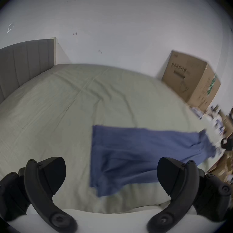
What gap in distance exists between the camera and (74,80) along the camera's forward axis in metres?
0.463

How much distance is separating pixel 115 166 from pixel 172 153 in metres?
0.207

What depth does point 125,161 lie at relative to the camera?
199 mm

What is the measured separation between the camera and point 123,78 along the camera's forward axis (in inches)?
25.58

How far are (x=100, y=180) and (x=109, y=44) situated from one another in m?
1.152

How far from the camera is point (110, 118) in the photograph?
11.68 inches

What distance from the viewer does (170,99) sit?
58.6 centimetres

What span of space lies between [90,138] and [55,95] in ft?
0.920

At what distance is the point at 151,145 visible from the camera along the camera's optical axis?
249 millimetres

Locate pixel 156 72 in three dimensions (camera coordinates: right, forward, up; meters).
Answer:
(0.580, 1.044, 0.623)

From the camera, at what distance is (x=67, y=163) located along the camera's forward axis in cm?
15.8

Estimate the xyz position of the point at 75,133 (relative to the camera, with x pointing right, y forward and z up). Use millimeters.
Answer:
(-115, 222, -49)

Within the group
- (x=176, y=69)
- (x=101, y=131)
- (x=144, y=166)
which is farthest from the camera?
(x=176, y=69)

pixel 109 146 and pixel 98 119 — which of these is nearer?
pixel 109 146

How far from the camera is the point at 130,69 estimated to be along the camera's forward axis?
3.303ft

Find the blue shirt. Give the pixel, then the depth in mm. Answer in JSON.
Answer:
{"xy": [144, 154], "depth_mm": 223}

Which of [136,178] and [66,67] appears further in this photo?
[66,67]

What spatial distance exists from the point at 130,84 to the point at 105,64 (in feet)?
1.991
